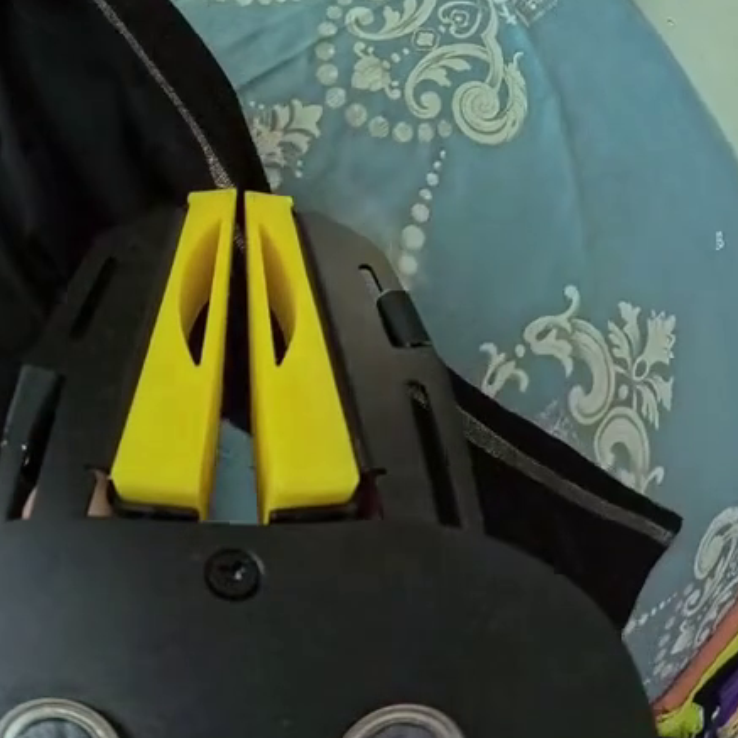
- the spot at 446,208 vs the spot at 22,211, which is further away
- The spot at 446,208
- What depth would a depth sensor at the camera report for the spot at 487,117?
- 48.9cm
- How much more distant than the spot at 122,159 is the spot at 338,81?
- 8.2cm
- Using depth, how far is the spot at 122,159 from the spot at 338,81?
- 24.3cm
- the depth at the spot at 338,149?
- 43.8cm
- Where along the depth axis is the spot at 470,146, counting from the camera?
- 48.3cm
